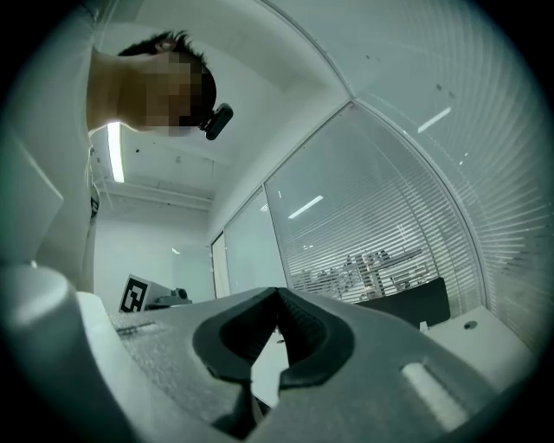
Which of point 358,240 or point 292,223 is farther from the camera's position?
point 292,223

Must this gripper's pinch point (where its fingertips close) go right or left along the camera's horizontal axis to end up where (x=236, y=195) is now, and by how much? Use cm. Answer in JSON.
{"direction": "left", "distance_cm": 59.3}

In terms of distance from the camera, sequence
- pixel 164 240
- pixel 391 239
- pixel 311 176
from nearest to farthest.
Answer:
pixel 391 239 → pixel 311 176 → pixel 164 240

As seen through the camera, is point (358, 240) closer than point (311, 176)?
Yes

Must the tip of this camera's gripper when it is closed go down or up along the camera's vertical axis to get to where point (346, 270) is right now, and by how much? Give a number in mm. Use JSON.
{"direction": "down", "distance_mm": 257}

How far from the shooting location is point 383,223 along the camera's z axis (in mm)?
616

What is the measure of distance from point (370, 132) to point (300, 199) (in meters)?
0.721

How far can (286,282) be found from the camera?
1034 millimetres

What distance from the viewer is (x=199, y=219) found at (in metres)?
2.604

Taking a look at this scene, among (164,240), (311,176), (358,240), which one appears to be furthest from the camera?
(164,240)

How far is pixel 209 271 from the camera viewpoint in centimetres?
229.2

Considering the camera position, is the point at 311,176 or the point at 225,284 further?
the point at 225,284

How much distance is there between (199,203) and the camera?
260.8cm

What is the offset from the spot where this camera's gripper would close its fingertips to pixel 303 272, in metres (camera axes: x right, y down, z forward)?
(0.201, 0.347, 0.837)

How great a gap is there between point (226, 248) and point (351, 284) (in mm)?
1758

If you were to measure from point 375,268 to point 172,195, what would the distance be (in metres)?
3.333

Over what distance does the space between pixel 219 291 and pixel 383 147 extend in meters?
2.782

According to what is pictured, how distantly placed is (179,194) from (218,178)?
3.012 ft

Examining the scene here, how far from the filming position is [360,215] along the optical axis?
715 mm

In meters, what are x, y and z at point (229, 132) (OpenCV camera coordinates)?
(-0.705, -1.289, 1.645)

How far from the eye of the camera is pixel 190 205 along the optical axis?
8.163ft

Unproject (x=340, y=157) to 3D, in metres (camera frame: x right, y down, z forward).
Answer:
(0.453, -0.452, 0.838)

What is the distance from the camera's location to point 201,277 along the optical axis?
84.99 inches

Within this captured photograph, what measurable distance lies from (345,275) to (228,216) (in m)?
1.754

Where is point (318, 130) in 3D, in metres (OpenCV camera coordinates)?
(0.362, -0.796, 0.989)

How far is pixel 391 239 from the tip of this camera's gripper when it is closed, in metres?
0.780

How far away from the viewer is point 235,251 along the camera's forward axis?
1.721 m
